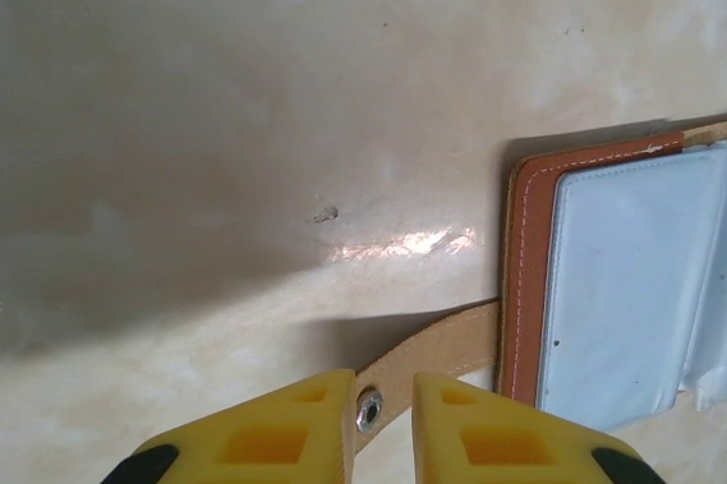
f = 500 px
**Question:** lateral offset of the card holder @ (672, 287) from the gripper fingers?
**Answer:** 3.4 in right, approximately.

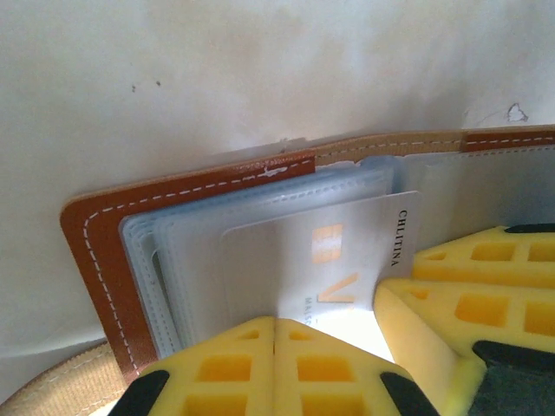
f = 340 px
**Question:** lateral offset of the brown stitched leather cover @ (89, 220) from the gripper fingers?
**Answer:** 1.5 in left, approximately.

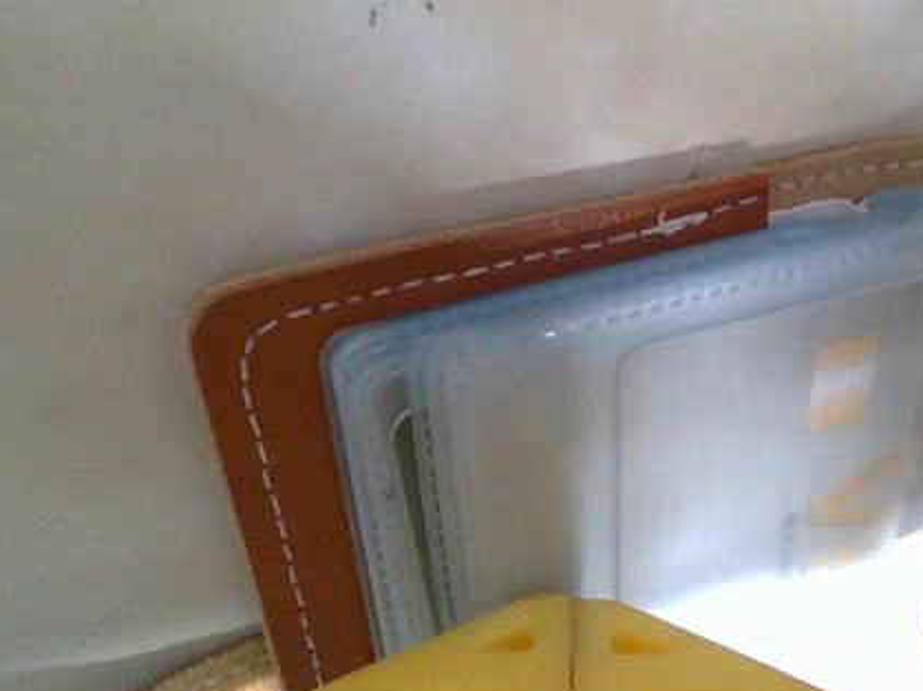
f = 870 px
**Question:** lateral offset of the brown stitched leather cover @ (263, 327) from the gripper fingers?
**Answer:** 1.0 in left, approximately.

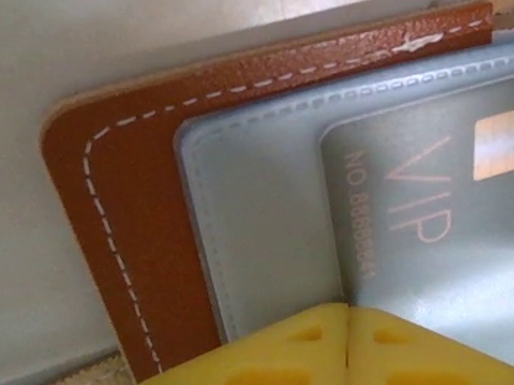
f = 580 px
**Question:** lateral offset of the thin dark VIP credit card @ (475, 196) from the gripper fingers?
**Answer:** 0.8 in right, approximately.

